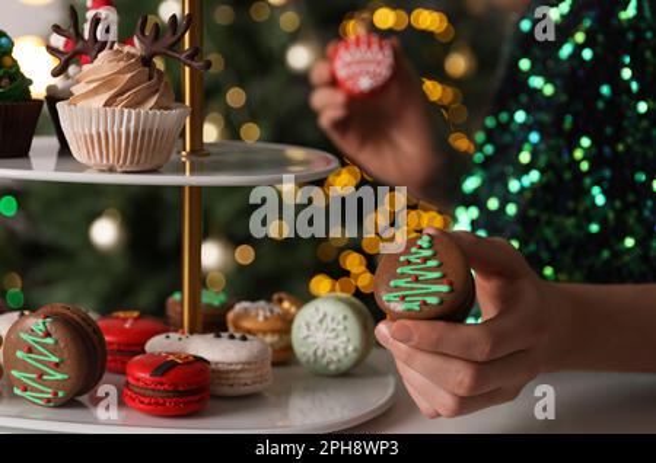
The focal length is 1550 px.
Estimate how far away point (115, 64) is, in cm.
78.1
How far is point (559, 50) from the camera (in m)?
0.91
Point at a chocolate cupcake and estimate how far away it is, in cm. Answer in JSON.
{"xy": [124, 98], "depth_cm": 78.1}
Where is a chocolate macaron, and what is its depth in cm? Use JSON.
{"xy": [426, 280], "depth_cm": 72.1}
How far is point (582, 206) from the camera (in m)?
0.89
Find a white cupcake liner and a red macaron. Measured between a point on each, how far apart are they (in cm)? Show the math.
White cupcake liner: pixel (121, 136), depth ~ 77.1 cm
Red macaron: pixel (166, 383), depth ~ 77.2 cm
Difference across the image ~ 12.5 cm
Depth difference = 77.2 - 77.1 = 0.1 cm
Distance = sqrt(difference across the image**2 + depth difference**2) = sqrt(12.5**2 + 0.1**2) = 12.5 cm
